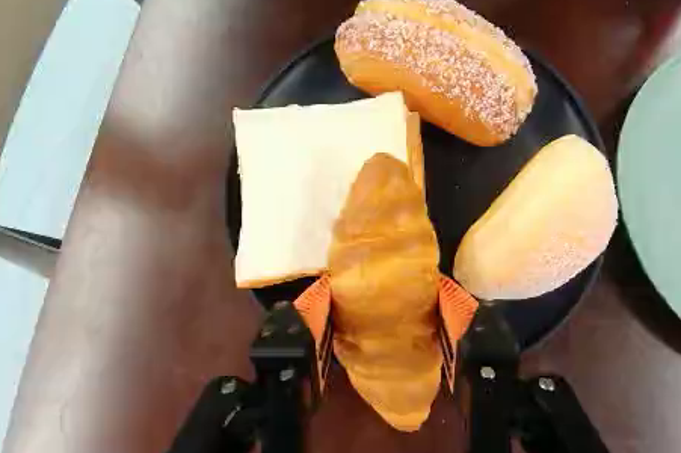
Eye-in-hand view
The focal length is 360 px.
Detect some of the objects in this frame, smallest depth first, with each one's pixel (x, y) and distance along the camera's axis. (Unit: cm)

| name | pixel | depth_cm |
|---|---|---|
| yellow bread bun | [384, 252] | 16.6 |
| sugar-coated bread roll | [557, 215] | 19.3 |
| white bread slice | [298, 166] | 21.9 |
| black plate | [462, 178] | 25.6 |

